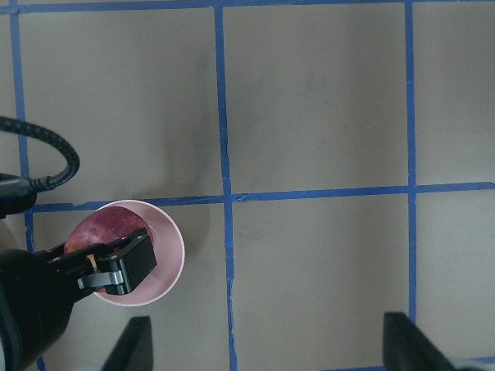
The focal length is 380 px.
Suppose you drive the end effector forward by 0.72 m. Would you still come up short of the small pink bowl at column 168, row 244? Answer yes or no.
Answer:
No
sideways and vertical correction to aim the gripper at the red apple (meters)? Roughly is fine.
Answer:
0.13 m left, 0.00 m up
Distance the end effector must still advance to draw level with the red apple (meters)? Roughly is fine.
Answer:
0.20 m
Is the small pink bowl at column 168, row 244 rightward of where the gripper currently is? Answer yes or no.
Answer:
No
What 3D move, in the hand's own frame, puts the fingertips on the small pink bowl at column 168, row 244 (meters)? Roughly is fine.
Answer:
0.10 m left, 0.04 m down, 0.30 m forward
